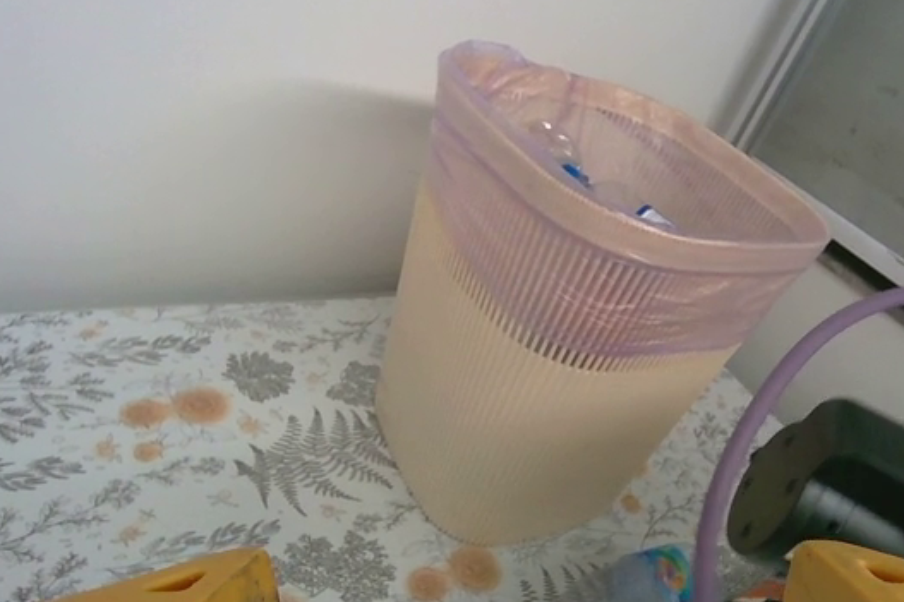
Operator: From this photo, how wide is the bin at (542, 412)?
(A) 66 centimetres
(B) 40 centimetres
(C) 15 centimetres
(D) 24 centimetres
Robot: D
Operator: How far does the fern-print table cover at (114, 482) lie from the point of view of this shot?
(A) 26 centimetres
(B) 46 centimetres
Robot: B
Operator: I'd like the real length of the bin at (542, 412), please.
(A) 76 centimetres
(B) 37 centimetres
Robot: B
